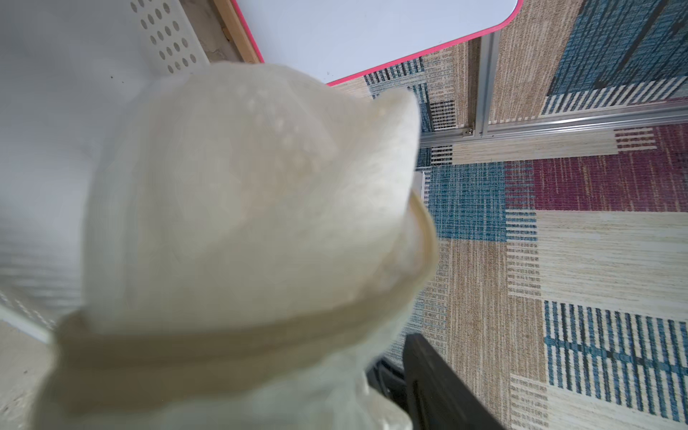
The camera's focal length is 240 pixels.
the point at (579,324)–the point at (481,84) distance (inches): 20.7
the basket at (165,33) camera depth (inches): 9.3
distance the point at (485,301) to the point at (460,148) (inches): 16.2
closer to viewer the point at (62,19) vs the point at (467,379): point at (62,19)
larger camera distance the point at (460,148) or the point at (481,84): point at (460,148)
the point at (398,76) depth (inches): 23.4
